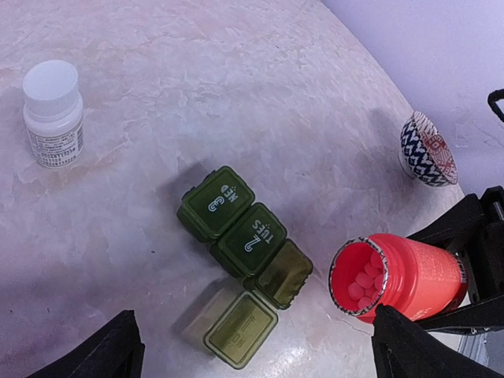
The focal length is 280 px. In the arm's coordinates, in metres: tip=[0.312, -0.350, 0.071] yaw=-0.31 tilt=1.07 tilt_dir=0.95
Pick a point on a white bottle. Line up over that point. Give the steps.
White bottle: pixel (53, 110)
Going straight down, the gripper lands at: (211, 329)
Offset right in the picture ≈ -0.099 m
Offset up in the picture ≈ 0.079 m
Picture right, in the arm's axes = (cos(yaw), sin(yaw)) = (cos(-0.31), sin(-0.31)) = (0.952, -0.305)
Picture up, in the arm's axes = (-sin(yaw), cos(yaw)) = (0.305, 0.952)
Move = offset right · picture right + offset up · picture up = -0.099 · (0.952, -0.305) + 0.079 · (0.305, 0.952) = (-0.070, 0.105) m
New position = tip + move = (0.312, -0.350) + (-0.070, 0.105) = (0.242, -0.245) m
Distance to move = √((-0.070)² + 0.105²) = 0.126 m
Lined up before moving (within 0.02 m)? 0.126 ≥ 0.02, so no
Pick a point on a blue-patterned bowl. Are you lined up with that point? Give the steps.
Blue-patterned bowl: pixel (426, 157)
Going straight down, the gripper lands at: (211, 329)
Offset right in the picture ≈ 0.248 m
Offset up in the picture ≈ 0.175 m
Picture right, in the arm's axes = (cos(yaw), sin(yaw)) = (cos(-0.31), sin(-0.31)) = (0.952, -0.305)
Picture up, in the arm's axes = (-sin(yaw), cos(yaw)) = (0.305, 0.952)
Move = offset right · picture right + offset up · picture up = 0.248 · (0.952, -0.305) + 0.175 · (0.305, 0.952) = (0.289, 0.091) m
New position = tip + move = (0.312, -0.350) + (0.289, 0.091) = (0.601, -0.259) m
Distance to move = √(0.289² + 0.091²) = 0.303 m
Lined up (within 0.02 m)? 0.303 ≥ 0.02, so no
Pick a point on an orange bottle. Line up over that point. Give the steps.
Orange bottle: pixel (419, 279)
Going straight down, the gripper lands at: (211, 329)
Offset right in the picture ≈ 0.079 m
Offset up in the picture ≈ 0.015 m
Picture right, in the arm's axes = (cos(yaw), sin(yaw)) = (cos(-0.31), sin(-0.31)) = (0.952, -0.305)
Picture up, in the arm's axes = (-sin(yaw), cos(yaw)) = (0.305, 0.952)
Move = offset right · picture right + offset up · picture up = 0.079 · (0.952, -0.305) + 0.015 · (0.305, 0.952) = (0.080, -0.010) m
New position = tip + move = (0.312, -0.350) + (0.080, -0.010) = (0.392, -0.360) m
Distance to move = √(0.080² + (-0.010)²) = 0.081 m
Lined up before moving (within 0.02 m)? 0.081 ≥ 0.02, so no
